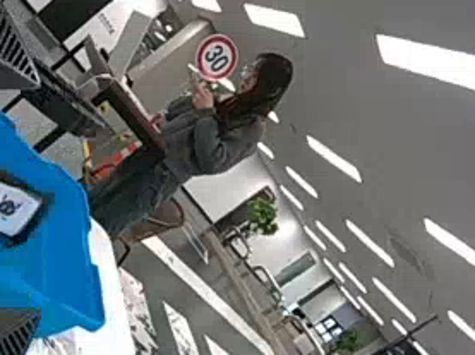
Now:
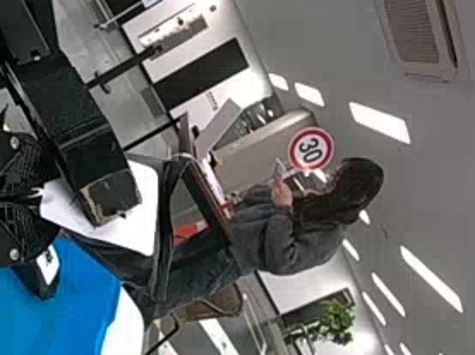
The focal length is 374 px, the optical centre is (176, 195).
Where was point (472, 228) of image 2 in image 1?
[362, 107]
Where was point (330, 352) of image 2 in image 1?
[262, 244]
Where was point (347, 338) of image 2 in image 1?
[274, 229]
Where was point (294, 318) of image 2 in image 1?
[226, 223]
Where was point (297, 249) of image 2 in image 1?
[225, 147]
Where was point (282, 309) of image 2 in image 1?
[214, 218]
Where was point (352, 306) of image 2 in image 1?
[274, 200]
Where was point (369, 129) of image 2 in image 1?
[266, 29]
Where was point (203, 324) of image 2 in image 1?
[148, 245]
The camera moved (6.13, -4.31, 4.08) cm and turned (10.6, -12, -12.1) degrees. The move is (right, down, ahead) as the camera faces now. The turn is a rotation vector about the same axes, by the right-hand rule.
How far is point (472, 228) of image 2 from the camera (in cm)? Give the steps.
Match in image 1: (362, 107)
Lens distortion: small
With the camera's turn undone = (362, 107) rotated by (-10.6, 12, 12.1) degrees = (477, 225)
Parallax in x = 477 - 472 = 5 px, too small to triangulate
Estimated depth ≈ 337.6 cm
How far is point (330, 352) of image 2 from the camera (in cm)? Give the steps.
Match in image 1: (262, 244)
Lens distortion: small
With the camera's turn undone = (262, 244) rotated by (-10.6, 12, 12.1) degrees = (334, 352)
Parallax in x = 334 - 330 = 4 px, too small to triangulate
Estimated depth ≈ 748.7 cm
